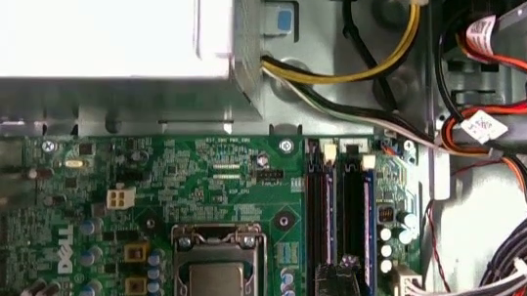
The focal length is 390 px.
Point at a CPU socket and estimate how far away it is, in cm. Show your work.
Pixel: (220, 258)
Edges: (175, 280), (266, 276)
Size in pixels = √((266 − 175)² + (280 − 276)²) = 91 px
Real size ≈ 5.0 cm
Depth = focal length × real size / size in pixels = 390 × 5.0 / 91 = 21.4 cm
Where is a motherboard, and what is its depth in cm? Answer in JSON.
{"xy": [138, 238], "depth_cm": 21.8}
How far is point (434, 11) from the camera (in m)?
0.243
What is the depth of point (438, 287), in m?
0.241
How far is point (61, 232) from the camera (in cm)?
21.5
